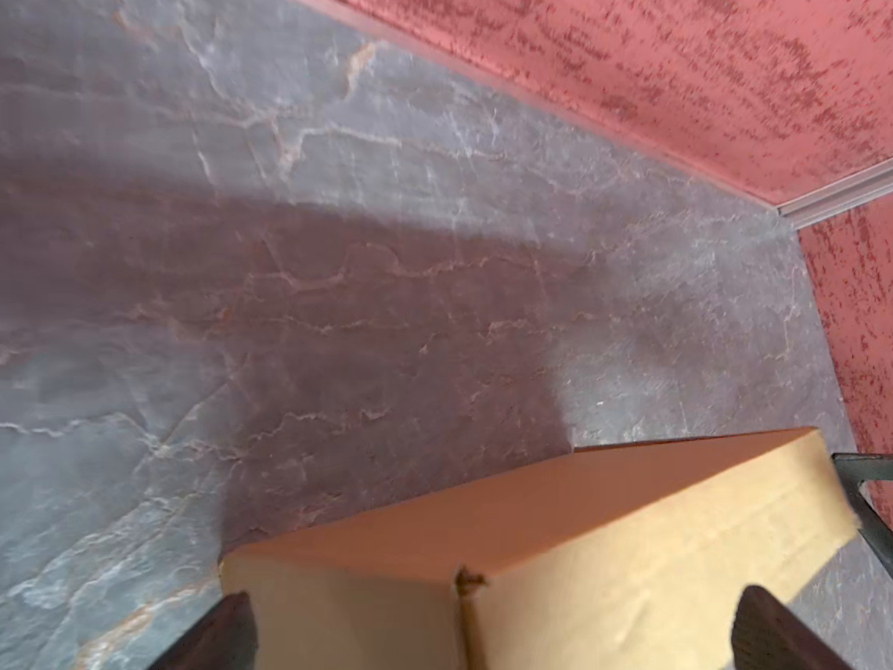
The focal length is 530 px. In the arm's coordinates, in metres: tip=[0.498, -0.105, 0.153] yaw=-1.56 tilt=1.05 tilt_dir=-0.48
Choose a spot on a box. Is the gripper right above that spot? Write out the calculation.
Box: pixel (496, 626)
Where the gripper would land: (482, 623)
Gap right in the picture ≈ 0.002 m
Gap up in the picture ≈ -0.001 m
Picture right, in the arm's axes = (cos(yaw), sin(yaw)) = (cos(-1.56), sin(-1.56)) = (0.011, -1.000)
Picture up, in the arm's axes = (-sin(yaw), cos(yaw)) = (1.000, 0.011)
Move = gap right · picture right + gap up · picture up = 0.002 · (0.011, -1.000) + (-0.001) · (1.000, 0.011) = (-0.001, -0.002) m
New position = tip + move = (0.498, -0.105) + (-0.001, -0.002) = (0.497, -0.107) m
Length of the move = √((-0.001)² + (-0.002)²) = 0.002 m
Lined up (within 0.02 m)? 0.002 < 0.02, so yes
